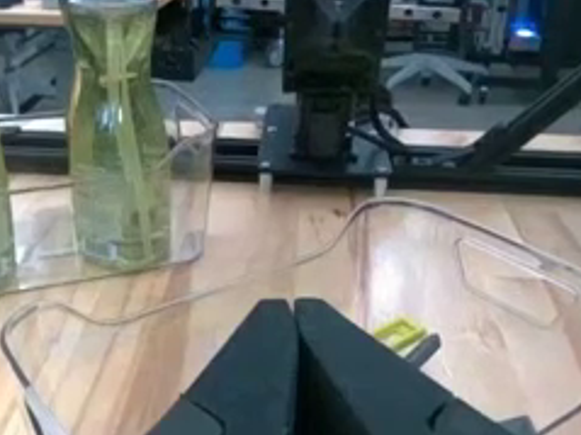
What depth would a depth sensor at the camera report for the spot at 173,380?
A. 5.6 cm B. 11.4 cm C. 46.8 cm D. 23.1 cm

C.

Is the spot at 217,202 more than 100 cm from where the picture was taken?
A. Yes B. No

B.

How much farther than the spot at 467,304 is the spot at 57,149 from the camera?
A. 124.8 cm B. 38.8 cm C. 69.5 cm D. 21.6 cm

D.

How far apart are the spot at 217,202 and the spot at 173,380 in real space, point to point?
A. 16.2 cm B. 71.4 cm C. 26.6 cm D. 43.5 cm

C.

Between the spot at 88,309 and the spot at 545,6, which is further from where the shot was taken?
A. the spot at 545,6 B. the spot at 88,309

A.

